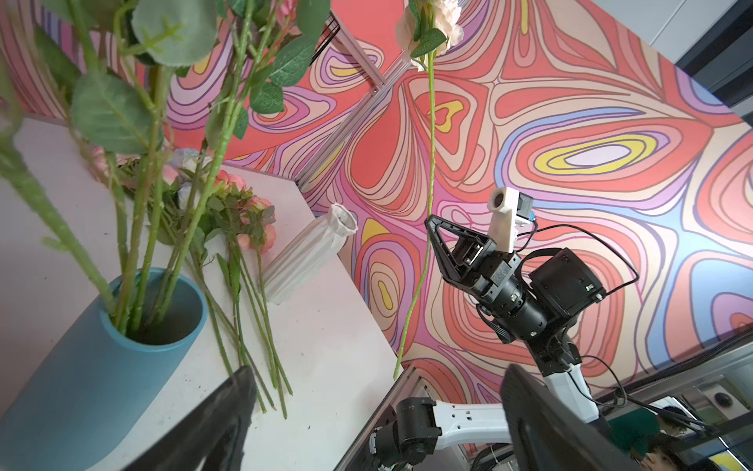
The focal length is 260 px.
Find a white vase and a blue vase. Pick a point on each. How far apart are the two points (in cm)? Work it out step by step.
White vase: pixel (320, 241), depth ≈ 49.3 cm
Blue vase: pixel (82, 401), depth ≈ 19.7 cm
Difference in the image plane ≈ 15.3 cm
Depth difference = 49.3 - 19.7 = 29.6 cm
Total distance = √(difference in the image plane² + depth difference²) = √(15.3² + 29.6²) = 33.3 cm
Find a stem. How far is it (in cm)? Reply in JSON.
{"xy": [432, 54], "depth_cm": 28.8}
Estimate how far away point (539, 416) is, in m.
0.075
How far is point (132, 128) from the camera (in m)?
0.142
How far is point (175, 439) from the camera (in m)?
0.063
